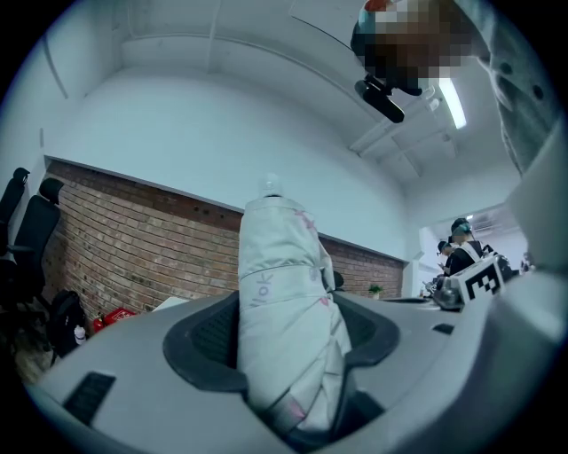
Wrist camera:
Could you estimate how far the spot at pixel (241, 342) is from the camera in centimeters? Leave out the unit.
6.2

Could you estimate how far the spot at pixel (277, 132) is from the camera in centimeters? Leave out the unit.
114.1

Could you estimate how far the spot at pixel (350, 251) is from the camera in centimeters? Leave out the unit.
142.7

